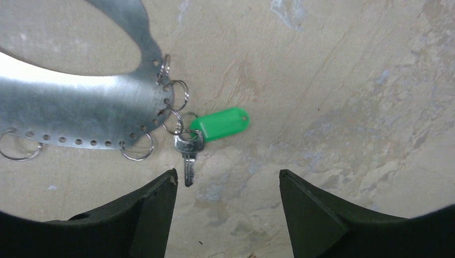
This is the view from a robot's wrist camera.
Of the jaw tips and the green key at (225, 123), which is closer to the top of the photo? the green key at (225, 123)
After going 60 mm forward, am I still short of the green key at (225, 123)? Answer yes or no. no
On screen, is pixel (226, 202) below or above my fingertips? below
